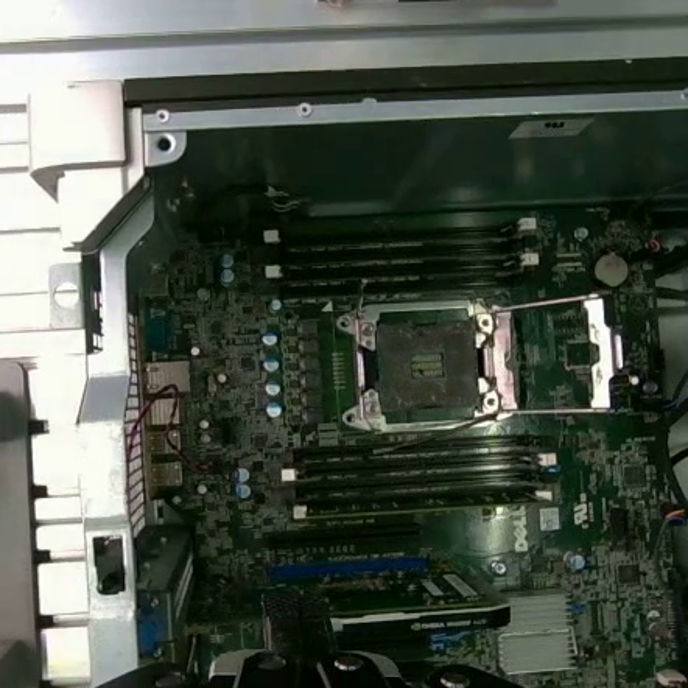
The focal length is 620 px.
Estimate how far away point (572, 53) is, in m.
0.39
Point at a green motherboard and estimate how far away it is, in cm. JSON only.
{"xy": [491, 545], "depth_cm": 36.2}
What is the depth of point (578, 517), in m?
0.36
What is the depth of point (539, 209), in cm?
36.7
